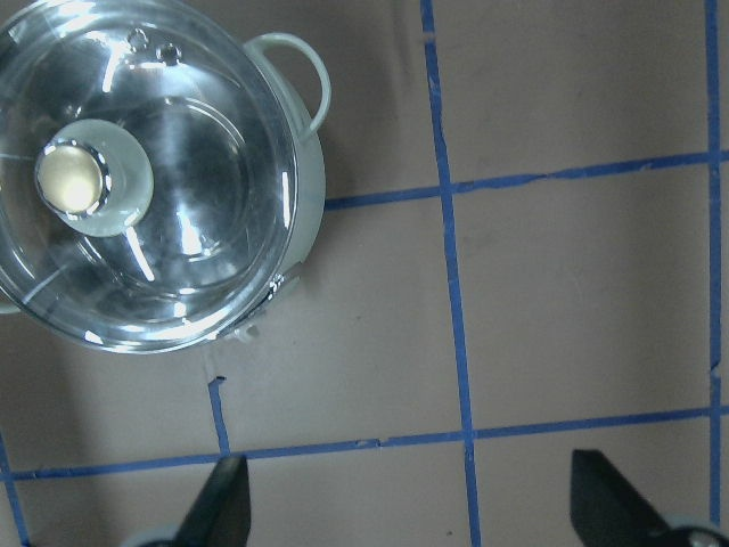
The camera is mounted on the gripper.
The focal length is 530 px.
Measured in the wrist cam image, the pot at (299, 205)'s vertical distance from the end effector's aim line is 8.1 cm up.
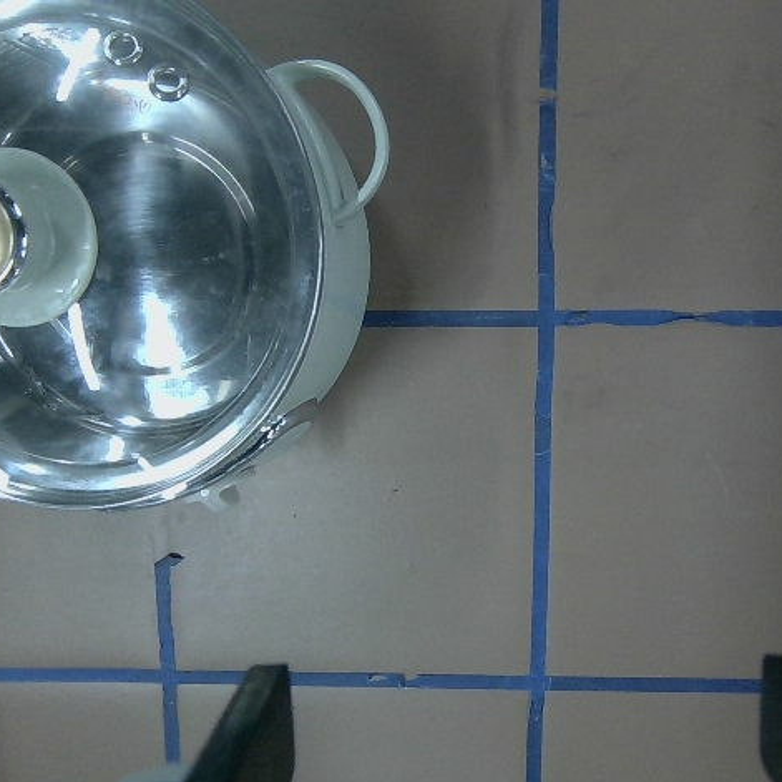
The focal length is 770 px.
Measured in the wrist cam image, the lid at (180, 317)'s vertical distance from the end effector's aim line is 7.3 cm up.
